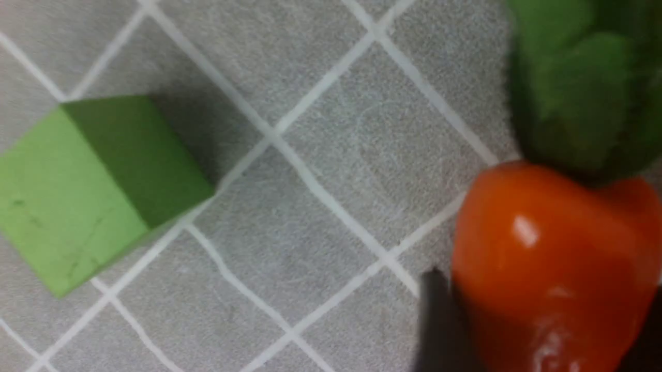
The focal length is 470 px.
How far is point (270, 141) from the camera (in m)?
0.14
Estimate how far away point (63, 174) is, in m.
0.11
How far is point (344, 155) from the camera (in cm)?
13.5
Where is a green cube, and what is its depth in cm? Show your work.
Pixel: (93, 190)
Edge pixels: (45, 117), (133, 247)
Span in the image = √((133 − 45)² + (247 − 117)²) = 157 px
Real span ≈ 3.4 cm
Distance = focal length × real span ÷ span in the image = 470 × 3.4 ÷ 157 = 10.2 cm
